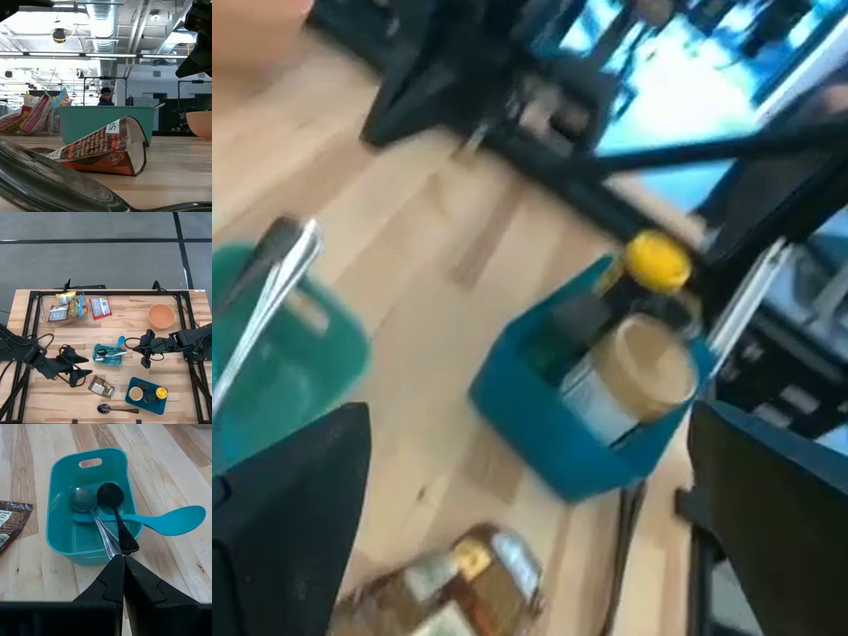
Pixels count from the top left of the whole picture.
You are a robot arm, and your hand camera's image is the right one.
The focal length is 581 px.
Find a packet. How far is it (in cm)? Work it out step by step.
Position in the image: (455, 590)
Opposite edges: (368, 583), (539, 583)
Apparent size = 539 − 368 = 171 px
Real size ≈ 8.9 cm
Distance = focal length × real size / apparent size = 581 × 8.9 / 171 = 30.2 cm
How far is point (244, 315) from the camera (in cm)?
31.1
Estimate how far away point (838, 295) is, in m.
1.805
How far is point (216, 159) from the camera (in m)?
0.420
